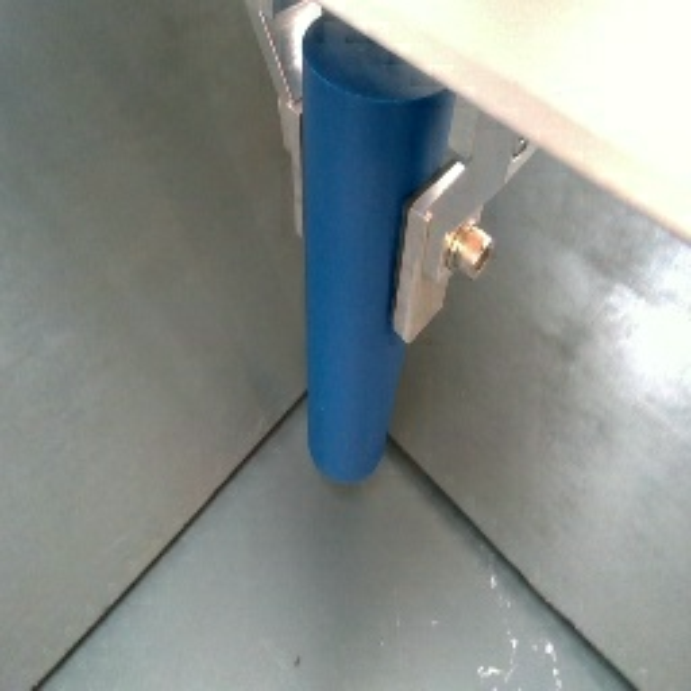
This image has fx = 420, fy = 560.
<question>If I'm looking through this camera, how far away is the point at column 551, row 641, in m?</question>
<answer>About 0.212 meters</answer>
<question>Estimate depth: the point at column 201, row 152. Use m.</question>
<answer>About 0.228 meters</answer>
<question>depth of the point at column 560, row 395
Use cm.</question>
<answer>About 21.3 centimeters</answer>
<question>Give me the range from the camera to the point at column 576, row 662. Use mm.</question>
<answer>About 207 millimeters</answer>
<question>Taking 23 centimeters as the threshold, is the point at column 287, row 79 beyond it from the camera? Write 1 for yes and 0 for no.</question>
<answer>0</answer>
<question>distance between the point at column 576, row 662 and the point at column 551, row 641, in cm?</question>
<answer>About 1.2 centimeters</answer>
